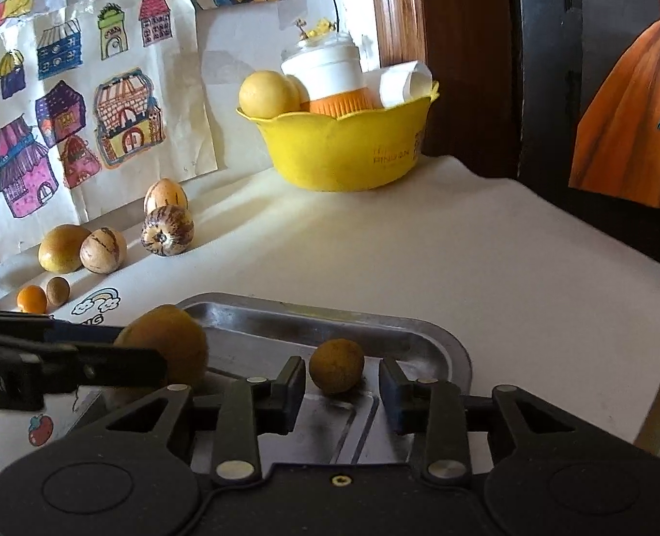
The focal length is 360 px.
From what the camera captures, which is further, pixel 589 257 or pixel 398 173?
pixel 398 173

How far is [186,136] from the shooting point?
15.37 inches

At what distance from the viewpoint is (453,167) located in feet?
1.304

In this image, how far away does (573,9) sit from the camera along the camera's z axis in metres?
0.350

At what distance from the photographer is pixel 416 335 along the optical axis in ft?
0.597

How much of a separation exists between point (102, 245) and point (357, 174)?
10.05 inches

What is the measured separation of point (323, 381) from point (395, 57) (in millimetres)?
393

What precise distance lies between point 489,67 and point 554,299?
393 millimetres

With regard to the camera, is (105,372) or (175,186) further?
(175,186)

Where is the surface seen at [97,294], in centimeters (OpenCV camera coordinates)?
(-22.0, 2.3, 29.1)

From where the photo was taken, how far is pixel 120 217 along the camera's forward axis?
1.255 ft

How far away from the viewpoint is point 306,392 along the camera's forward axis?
18.0 cm

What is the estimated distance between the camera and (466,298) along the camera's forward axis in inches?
8.97

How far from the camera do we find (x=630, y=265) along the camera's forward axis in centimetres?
22.5

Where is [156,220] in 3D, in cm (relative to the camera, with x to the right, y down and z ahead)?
(-15.8, -4.4, 30.2)

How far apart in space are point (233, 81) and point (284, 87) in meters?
0.136

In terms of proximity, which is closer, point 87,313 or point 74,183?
point 87,313

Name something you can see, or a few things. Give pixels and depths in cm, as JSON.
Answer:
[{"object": "worktop", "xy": [434, 260], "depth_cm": 26.5}, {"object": "yellow bowl", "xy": [338, 158], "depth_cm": 32.6}, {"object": "small brown round fruit", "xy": [337, 365], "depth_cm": 16.6}, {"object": "yellow-brown fruit", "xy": [61, 247], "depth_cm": 30.6}]
